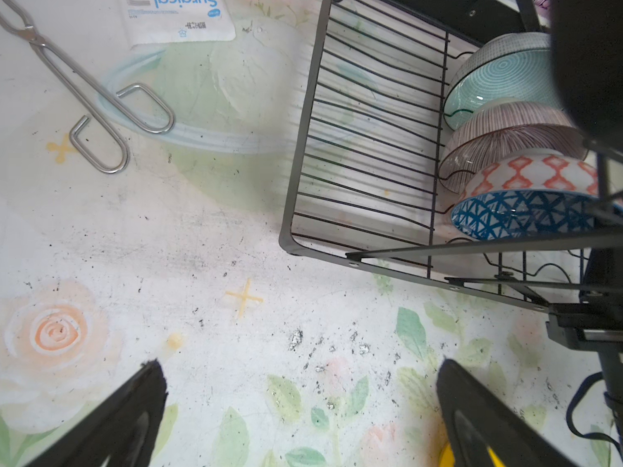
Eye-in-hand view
Input: Would a sideways shift to the camera's left take the gripper toward or away from the surgical packet at (177,15)?
Output: Toward
Input: As the wrist camera sees it, which direction, right or left, takes the gripper away from contact with the surgical packet at (177,15)?
Output: Right
